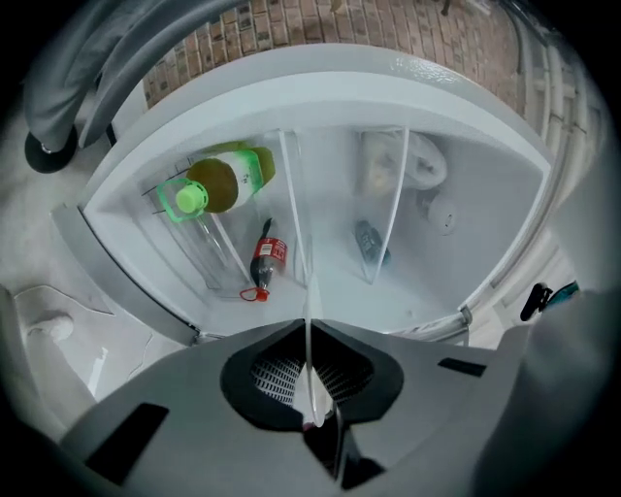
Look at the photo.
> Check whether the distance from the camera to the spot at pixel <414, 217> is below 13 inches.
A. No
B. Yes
A.
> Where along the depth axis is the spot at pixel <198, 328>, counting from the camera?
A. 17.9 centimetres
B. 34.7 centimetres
B.
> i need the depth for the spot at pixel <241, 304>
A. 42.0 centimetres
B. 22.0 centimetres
A.
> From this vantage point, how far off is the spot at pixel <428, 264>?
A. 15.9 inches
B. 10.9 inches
A.
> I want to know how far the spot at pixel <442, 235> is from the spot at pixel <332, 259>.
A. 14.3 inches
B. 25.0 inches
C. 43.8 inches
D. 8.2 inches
A.
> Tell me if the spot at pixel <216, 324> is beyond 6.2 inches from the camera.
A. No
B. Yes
B.
